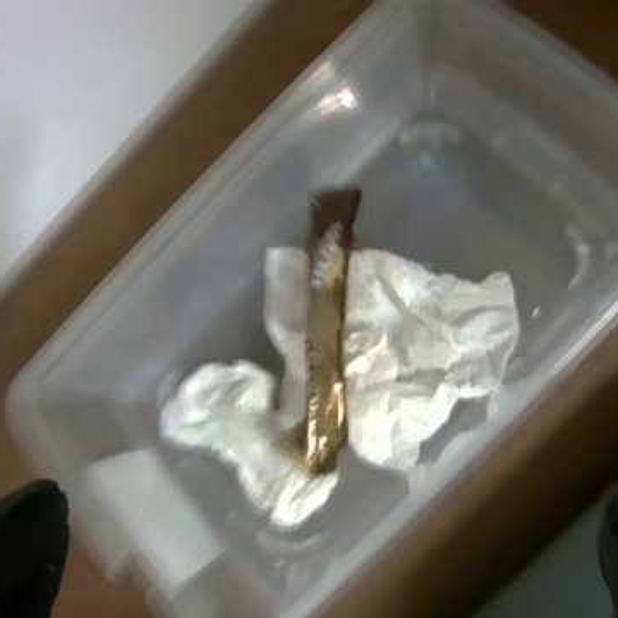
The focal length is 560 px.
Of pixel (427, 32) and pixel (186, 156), pixel (186, 156) is lower.
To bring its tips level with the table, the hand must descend 10.4 in.
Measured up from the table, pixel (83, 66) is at 3.2 in.
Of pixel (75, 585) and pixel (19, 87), pixel (75, 585) is lower.
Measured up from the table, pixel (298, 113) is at 3.9 in.
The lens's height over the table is 14.2 in.
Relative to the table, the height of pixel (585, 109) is 3.9 in.
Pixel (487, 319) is 0.8 in above the table.
